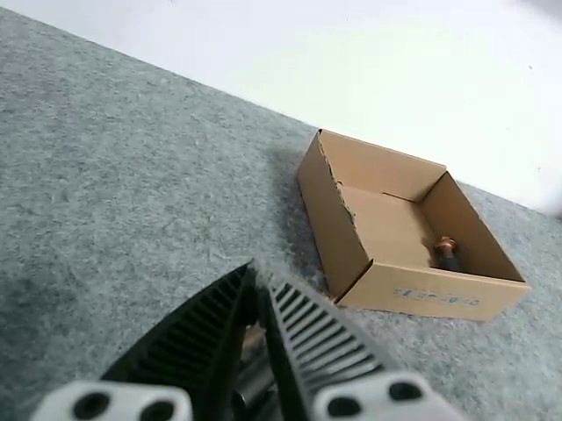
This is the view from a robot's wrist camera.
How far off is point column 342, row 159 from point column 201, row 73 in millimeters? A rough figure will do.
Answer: roughly 188 millimeters
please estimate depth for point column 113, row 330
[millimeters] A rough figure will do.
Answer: 204 millimeters, roughly.
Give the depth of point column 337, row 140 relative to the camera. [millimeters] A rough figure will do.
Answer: Estimated at 360 millimeters.
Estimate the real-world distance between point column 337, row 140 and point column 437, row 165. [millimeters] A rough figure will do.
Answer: Around 114 millimeters, point to point.
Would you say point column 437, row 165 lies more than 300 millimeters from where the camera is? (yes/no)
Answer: yes
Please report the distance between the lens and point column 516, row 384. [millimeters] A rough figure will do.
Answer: About 291 millimeters from the camera.
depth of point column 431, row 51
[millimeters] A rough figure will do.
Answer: About 426 millimeters from the camera.
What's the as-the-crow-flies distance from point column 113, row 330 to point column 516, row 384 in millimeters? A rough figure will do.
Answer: About 281 millimeters, straight-line.
